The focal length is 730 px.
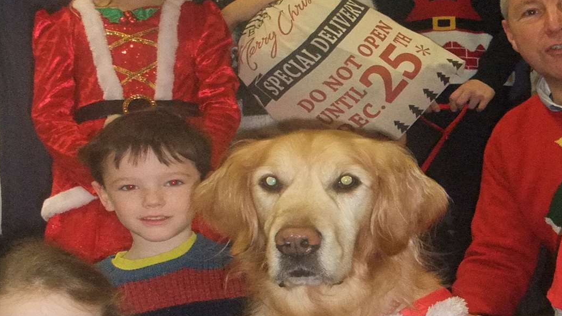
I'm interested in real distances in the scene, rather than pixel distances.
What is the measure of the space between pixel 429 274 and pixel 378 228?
0.59 ft

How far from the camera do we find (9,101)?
3287 millimetres

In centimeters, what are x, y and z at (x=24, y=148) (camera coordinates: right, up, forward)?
(-109, 4, 328)

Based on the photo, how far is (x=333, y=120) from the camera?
230cm

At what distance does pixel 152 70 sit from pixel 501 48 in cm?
122

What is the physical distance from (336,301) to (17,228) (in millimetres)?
2145

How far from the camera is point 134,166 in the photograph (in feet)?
5.84

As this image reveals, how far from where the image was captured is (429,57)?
2.20 meters

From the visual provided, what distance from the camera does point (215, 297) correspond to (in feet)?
5.81

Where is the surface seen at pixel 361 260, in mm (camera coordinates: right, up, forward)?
(171, -217, 1539)

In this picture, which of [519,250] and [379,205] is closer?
[379,205]

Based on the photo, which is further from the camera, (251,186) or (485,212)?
(485,212)

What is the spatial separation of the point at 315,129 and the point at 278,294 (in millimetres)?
851

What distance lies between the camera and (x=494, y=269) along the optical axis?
6.42 ft

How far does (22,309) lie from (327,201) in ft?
1.98

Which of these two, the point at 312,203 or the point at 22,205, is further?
the point at 22,205

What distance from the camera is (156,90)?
2.22 m

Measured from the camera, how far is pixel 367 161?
1.55 metres

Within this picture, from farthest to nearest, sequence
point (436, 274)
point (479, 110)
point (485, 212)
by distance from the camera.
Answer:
point (479, 110) > point (485, 212) > point (436, 274)

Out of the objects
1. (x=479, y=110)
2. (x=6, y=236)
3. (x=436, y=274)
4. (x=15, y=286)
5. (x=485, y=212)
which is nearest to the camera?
(x=15, y=286)

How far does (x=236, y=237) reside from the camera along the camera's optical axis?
169 centimetres

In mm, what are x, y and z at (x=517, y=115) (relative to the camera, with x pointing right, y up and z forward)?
(680, 121, 2033)

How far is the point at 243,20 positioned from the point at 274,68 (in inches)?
11.9
